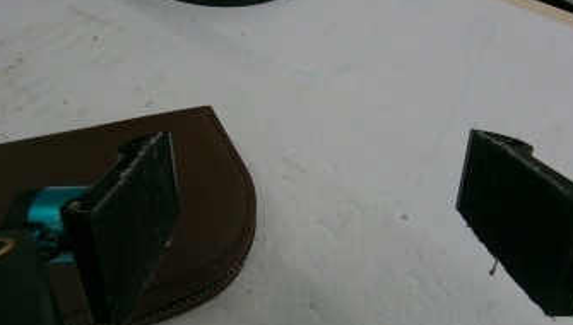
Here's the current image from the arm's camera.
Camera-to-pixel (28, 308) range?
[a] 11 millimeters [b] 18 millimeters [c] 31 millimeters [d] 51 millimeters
d
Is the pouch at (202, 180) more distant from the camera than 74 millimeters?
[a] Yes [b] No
a
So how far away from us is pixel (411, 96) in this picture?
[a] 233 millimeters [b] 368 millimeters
a
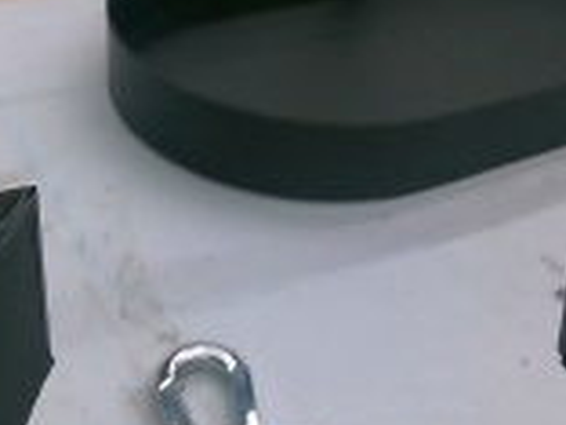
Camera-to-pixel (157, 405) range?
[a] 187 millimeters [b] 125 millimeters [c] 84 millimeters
a
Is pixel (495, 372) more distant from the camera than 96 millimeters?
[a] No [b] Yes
b
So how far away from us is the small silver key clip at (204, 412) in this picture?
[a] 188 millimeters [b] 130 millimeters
a
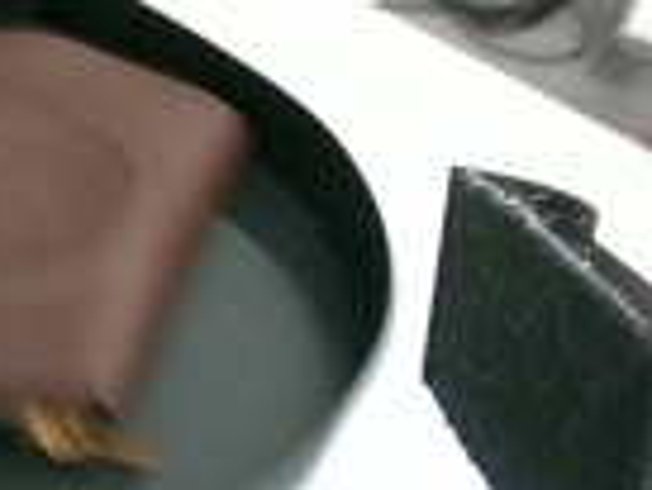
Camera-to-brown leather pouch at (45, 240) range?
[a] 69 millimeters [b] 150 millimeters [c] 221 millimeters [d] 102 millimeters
c
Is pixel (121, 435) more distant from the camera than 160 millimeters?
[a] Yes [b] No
a
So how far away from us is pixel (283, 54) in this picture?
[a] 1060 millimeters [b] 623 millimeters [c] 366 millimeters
c
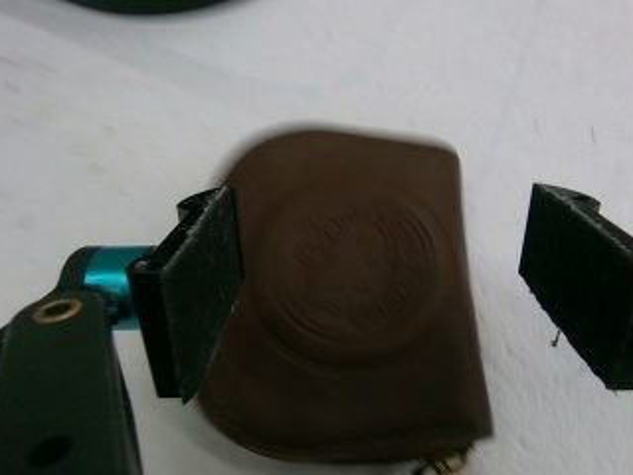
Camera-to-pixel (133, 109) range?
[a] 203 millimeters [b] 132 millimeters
a
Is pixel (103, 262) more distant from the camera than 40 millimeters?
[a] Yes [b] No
a
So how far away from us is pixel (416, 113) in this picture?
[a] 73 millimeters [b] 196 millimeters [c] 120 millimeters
b
